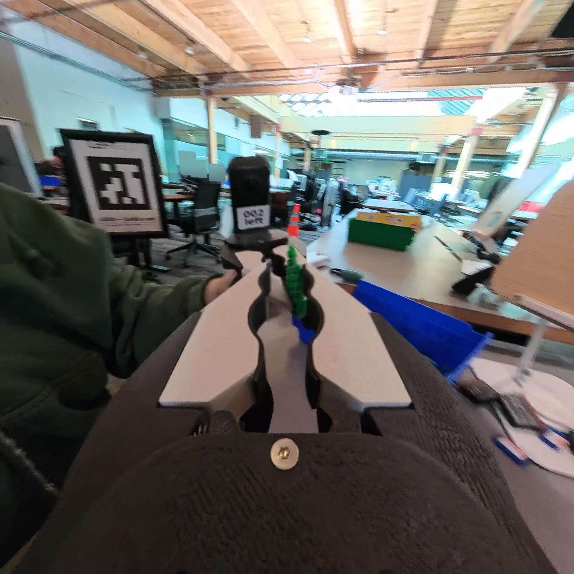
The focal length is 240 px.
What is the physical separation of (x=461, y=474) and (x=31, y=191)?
1.651 metres

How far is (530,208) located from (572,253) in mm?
4045

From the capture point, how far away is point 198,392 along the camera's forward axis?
0.066 m

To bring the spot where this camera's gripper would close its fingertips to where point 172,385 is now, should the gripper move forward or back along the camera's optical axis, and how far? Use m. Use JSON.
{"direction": "back", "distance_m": 0.085}

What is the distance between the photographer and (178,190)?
2776 millimetres

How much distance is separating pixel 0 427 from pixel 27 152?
1.391 meters

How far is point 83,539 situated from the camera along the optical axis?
0.040 meters

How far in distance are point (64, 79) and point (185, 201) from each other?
14.276ft

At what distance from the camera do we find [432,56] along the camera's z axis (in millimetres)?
4554

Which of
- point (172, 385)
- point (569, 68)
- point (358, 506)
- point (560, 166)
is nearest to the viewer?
point (358, 506)

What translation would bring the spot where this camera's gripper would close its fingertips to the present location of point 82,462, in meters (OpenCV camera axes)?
(-0.044, 0.052, -0.101)

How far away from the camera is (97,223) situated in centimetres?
77.0

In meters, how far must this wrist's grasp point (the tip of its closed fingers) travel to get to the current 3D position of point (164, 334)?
0.301

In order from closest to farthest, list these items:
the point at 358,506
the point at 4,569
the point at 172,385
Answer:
the point at 358,506 → the point at 172,385 → the point at 4,569

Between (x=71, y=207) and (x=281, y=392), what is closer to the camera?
(x=281, y=392)

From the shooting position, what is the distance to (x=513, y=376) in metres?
0.465

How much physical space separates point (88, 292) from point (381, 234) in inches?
40.45

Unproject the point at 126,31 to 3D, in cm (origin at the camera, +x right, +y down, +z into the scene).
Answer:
(-271.1, -431.4, 407.1)

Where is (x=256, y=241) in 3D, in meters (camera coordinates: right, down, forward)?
(-0.034, -0.050, 0.265)

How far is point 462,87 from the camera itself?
14.951 ft

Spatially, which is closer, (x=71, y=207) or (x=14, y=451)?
(x=14, y=451)

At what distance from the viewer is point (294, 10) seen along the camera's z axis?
148.78 inches

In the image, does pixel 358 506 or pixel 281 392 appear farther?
pixel 281 392

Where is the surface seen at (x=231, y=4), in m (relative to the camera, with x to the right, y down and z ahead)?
(-0.849, -4.293, 3.666)

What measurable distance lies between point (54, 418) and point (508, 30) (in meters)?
6.325

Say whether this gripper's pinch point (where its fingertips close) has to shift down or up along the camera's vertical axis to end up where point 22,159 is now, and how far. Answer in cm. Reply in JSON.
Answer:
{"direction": "up", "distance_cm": 53.4}

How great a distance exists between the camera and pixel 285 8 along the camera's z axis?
3.747m
